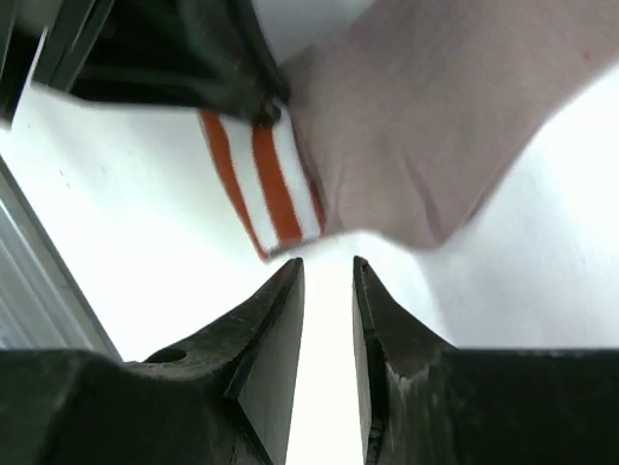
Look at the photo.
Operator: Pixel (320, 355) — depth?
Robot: 0.250 m
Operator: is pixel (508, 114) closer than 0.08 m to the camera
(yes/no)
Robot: no
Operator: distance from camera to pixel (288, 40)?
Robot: 0.197 m
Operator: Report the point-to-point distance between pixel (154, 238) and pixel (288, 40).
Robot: 0.129 m
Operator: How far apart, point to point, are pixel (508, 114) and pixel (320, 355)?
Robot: 0.152 m
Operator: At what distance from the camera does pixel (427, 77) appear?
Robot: 0.183 m
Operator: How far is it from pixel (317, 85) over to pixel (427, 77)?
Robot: 0.047 m
